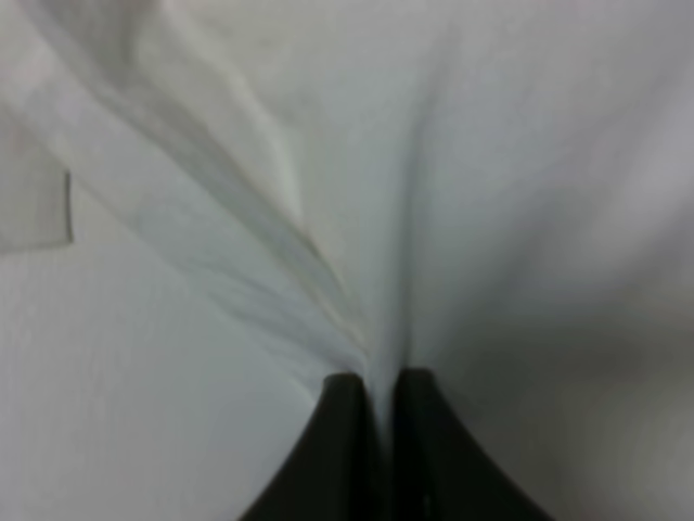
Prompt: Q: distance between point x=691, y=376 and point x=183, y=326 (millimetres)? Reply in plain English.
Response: Best guess: 105 mm.

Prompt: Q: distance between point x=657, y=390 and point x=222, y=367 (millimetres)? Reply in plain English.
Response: Best guess: 89 mm.

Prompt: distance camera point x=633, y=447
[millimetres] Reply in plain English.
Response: The camera is 134 mm from point x=633, y=447.

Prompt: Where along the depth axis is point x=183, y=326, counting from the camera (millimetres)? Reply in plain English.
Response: Roughly 142 mm.

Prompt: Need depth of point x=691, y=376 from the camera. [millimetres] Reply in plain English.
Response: Depth: 134 mm.

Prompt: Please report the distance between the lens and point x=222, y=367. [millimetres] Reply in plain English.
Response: About 141 mm from the camera.

